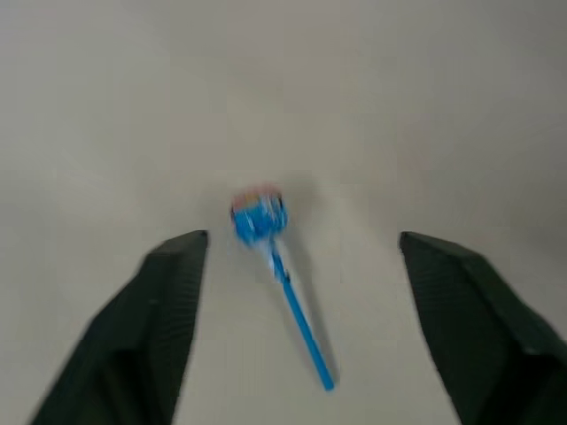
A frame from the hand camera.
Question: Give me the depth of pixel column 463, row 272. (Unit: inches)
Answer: 2.8 in.

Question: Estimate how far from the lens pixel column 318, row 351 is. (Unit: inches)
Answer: 5.4 in.

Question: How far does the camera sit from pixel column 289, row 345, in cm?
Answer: 14.2 cm.

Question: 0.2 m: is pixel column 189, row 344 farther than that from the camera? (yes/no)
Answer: No.

